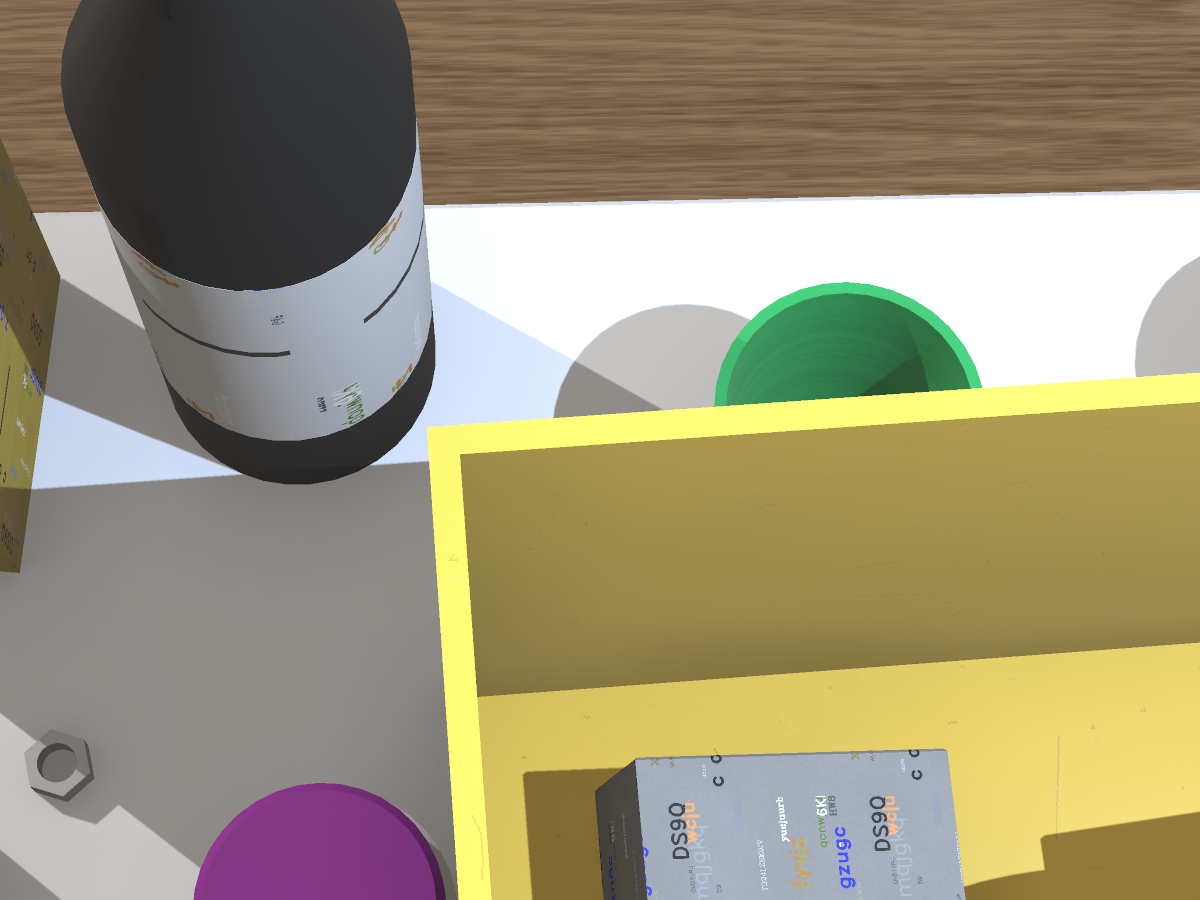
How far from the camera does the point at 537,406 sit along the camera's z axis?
781 millimetres

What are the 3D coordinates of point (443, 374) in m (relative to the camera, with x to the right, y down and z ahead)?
(-0.044, -0.021, 0.783)

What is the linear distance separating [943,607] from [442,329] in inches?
6.84

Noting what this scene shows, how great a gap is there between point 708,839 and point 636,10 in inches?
46.96

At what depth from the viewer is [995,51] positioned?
181.6cm

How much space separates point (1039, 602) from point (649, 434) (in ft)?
0.621

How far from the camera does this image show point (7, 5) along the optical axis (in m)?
1.807

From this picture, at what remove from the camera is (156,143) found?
0.580 m

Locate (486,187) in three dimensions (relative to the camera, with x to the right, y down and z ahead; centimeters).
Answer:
(-7.2, -16.7, 177.8)

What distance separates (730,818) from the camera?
27.24 inches

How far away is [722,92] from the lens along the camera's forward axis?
1.802 m

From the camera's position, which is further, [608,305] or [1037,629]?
[608,305]

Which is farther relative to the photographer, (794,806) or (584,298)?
(584,298)

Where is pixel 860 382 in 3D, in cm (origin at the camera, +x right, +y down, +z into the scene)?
(7.0, -1.8, 74.7)

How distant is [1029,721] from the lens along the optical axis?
0.755m

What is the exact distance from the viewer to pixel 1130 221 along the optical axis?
31.62 inches

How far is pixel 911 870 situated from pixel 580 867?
9.2 centimetres

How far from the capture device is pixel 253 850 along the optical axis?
613mm

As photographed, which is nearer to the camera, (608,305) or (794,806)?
(794,806)

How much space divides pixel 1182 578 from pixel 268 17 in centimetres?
27.6
